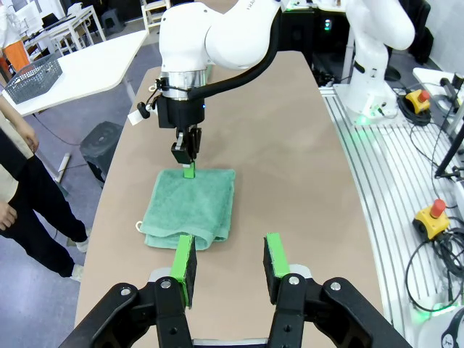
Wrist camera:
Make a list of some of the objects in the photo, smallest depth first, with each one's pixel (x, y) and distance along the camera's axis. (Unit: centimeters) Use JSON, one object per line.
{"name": "green towel", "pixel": [200, 206], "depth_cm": 52.3}
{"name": "white table", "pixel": [431, 79], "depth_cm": 84.4}
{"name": "gray plastic basket", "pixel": [36, 78], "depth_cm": 94.0}
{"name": "white table", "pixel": [99, 67], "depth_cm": 105.1}
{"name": "black stool", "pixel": [98, 148], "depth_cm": 133.2}
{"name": "white table", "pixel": [69, 27], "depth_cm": 217.3}
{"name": "white chair", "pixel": [63, 42], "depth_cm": 262.2}
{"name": "white chair", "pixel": [87, 23], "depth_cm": 265.1}

